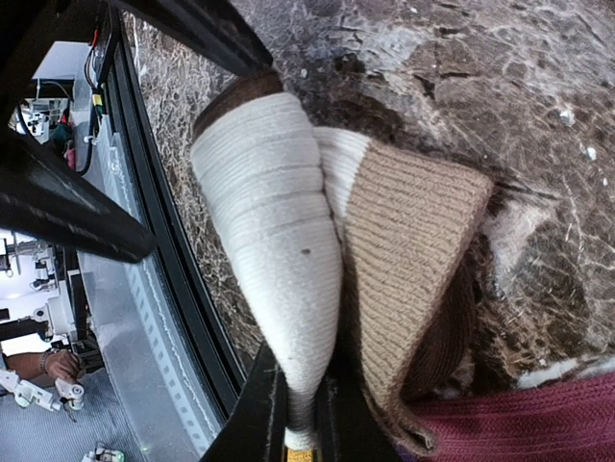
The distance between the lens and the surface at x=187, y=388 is 7.4 inches.
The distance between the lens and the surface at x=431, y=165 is 2.4 inches.
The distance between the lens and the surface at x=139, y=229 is 3.0 inches.
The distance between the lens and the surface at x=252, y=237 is 2.7 inches.
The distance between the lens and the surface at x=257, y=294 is 2.7 inches.
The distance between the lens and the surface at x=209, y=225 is 5.8 inches.
